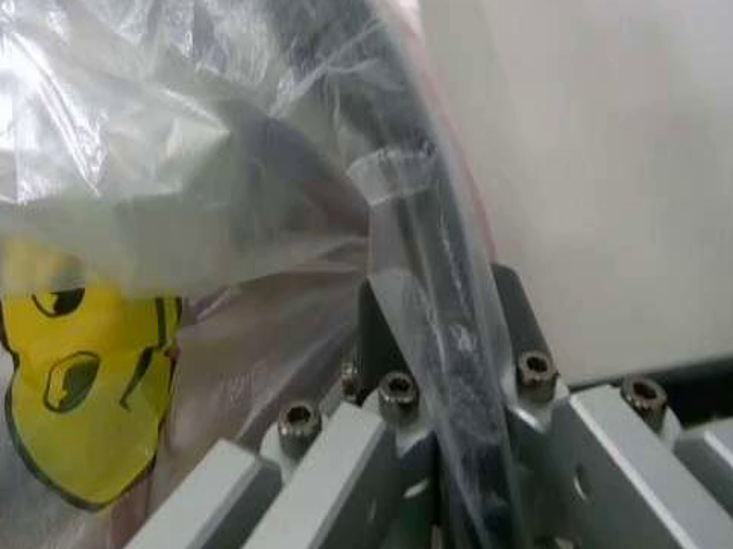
### Okay, the point at (638, 279) versus the point at (122, 56): which one's closer to the camera?
point at (122, 56)

### What's the range from the camera to the point at (94, 85)? Give it in mm. Just the number.
125

### Find the real distance, not the image one, between the point at (638, 279) and the point at (23, 114). Give it in mm. Just the number.
427

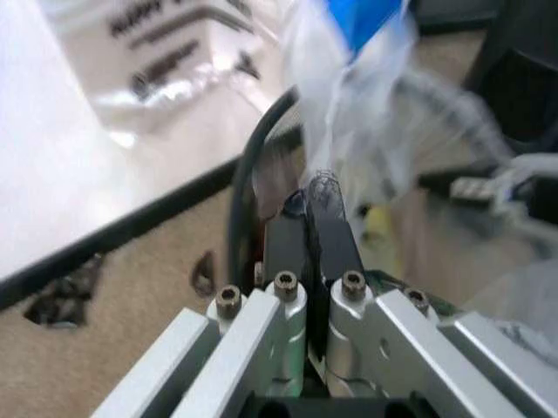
### Okay, the point at (23, 186) versus the point at (502, 121): which one's closer to the camera?
point at (23, 186)

### What's the range from the camera to the point at (537, 61)? Give it in mm. Just the number.
568

### Find the real distance, not the image one, between the point at (23, 186) and the point at (89, 247). Give it in mm. Just the number.
138

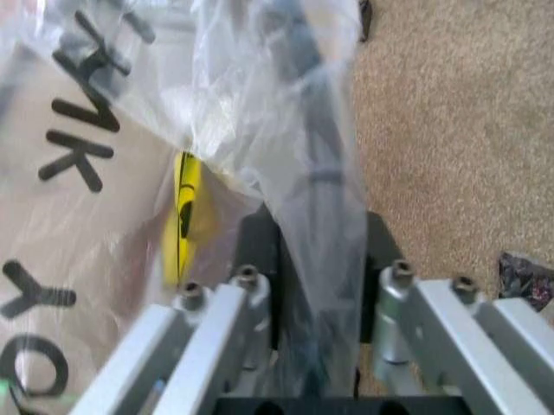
### Okay, the point at (391, 39) versus the point at (442, 221): which one's closer to the camera?
point at (442, 221)

### What's the range from the camera to the point at (488, 35)? Give it in mm. Just the number.
325

### Find the real distance, not the image one, between the point at (478, 184) and the point at (446, 167). Give it in mm. Just the number.
33

